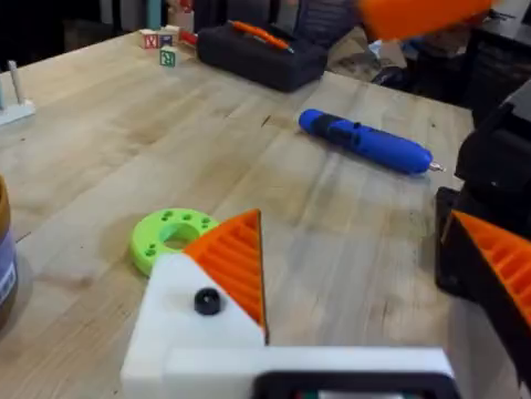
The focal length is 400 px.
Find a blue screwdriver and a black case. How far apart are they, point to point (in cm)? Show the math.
Blue screwdriver: pixel (365, 140), depth ≈ 59.2 cm
Black case: pixel (260, 50), depth ≈ 76.5 cm
Gap in the image plane ≈ 25.1 cm
Depth gap = 76.5 − 59.2 = 17.3 cm
Total distance = √(gap in the image plane² + depth gap²) = √(25.1² + 17.3²) = 30.5 cm
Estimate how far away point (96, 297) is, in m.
0.34
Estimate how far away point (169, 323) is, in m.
0.10
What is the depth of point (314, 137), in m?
0.64
